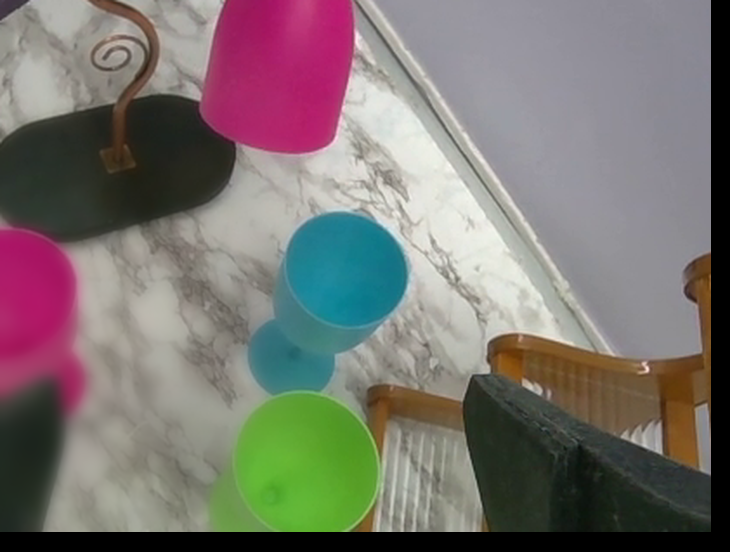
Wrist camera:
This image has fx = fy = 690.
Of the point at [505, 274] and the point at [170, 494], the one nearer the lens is the point at [170, 494].
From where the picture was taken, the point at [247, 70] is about 0.36 m away.
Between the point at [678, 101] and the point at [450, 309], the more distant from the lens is the point at [450, 309].
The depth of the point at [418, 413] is 0.56 m.
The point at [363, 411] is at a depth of 0.57 m.
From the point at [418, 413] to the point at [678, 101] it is 0.32 m.
